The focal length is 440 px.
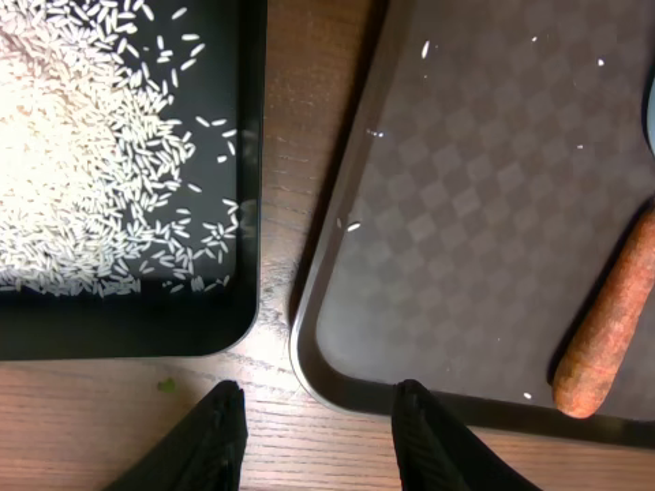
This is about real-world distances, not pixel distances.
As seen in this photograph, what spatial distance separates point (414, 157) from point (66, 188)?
0.157 m

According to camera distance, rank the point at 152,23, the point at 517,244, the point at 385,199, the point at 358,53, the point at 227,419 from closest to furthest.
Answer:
1. the point at 227,419
2. the point at 152,23
3. the point at 358,53
4. the point at 385,199
5. the point at 517,244

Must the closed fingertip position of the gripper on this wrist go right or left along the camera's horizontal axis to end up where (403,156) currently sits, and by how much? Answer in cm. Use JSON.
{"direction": "right", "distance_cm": 4.0}

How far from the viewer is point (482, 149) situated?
217 mm

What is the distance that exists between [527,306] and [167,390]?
0.205 metres

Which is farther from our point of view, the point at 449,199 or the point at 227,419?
the point at 449,199

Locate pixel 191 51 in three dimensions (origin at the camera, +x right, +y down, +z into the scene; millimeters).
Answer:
(-56, -80, 179)

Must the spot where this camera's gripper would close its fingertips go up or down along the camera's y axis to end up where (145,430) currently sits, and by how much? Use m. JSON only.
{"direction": "down", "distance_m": 0.069}

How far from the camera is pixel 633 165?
0.235 meters

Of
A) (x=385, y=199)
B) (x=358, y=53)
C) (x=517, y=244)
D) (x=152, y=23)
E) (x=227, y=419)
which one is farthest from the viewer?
(x=517, y=244)

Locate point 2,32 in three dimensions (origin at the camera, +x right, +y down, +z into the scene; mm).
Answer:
(-125, -82, 164)

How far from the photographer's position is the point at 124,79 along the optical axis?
0.178 m

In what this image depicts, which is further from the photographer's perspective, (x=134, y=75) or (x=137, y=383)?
(x=137, y=383)

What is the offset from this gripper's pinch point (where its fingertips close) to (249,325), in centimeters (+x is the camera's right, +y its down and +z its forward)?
(-2.9, 0.0, 9.0)

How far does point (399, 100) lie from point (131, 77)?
11.5cm

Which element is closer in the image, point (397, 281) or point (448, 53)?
point (448, 53)

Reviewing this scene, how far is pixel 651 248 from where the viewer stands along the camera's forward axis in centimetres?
23.5

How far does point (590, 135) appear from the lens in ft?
0.736

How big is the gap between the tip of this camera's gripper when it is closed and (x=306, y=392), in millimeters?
164

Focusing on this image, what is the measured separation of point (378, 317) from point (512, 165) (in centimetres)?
10.3

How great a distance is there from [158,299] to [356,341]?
106 millimetres

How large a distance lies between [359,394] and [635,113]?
8.02 inches

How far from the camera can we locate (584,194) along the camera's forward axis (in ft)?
0.773

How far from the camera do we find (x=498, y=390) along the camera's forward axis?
27.2cm

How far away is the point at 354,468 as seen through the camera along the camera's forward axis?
10.93 inches

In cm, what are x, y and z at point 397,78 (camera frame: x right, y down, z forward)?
(3.1, -7.4, 19.8)

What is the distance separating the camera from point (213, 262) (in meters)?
0.212
